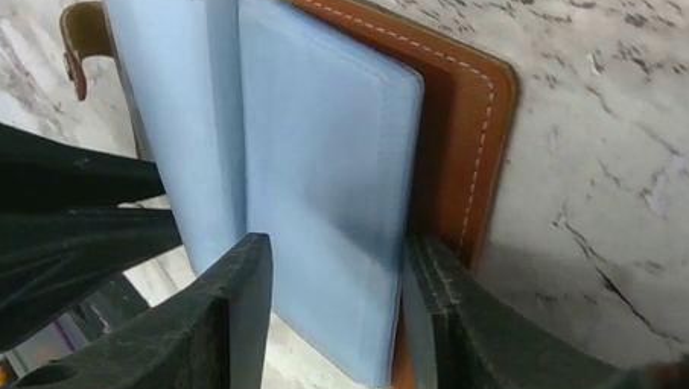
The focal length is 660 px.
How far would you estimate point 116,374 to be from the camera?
7.3 centimetres

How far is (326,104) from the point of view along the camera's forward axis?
0.481ft

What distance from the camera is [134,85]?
200mm

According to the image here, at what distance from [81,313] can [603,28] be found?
431 mm

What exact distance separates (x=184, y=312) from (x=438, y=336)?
37mm

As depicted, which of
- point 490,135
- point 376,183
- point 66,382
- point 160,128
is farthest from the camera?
point 160,128

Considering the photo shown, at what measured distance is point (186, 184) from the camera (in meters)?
0.197

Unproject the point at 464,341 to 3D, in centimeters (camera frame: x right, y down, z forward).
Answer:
(1.6, 1.9, 8.7)

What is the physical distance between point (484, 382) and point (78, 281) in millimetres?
180

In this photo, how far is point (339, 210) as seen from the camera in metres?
0.159

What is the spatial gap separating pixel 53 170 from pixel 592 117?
0.526 ft

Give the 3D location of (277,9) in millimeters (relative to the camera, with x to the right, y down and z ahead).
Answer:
(-15, -43, 151)

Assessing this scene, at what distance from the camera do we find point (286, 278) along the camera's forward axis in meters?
0.196

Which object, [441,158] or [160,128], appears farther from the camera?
[160,128]

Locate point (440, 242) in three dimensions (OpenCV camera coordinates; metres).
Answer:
(0.020, 0.010, 0.135)

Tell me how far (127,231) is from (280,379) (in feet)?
0.281

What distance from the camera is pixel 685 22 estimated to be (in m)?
0.092

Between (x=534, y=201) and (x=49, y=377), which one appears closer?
(x=49, y=377)

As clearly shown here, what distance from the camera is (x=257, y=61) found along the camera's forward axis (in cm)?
16.1

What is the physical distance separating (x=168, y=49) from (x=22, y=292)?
0.089m

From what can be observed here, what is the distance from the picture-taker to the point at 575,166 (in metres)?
0.116

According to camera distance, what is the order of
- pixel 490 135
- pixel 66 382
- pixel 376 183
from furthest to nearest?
pixel 376 183
pixel 490 135
pixel 66 382

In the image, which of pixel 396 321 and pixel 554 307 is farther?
pixel 396 321
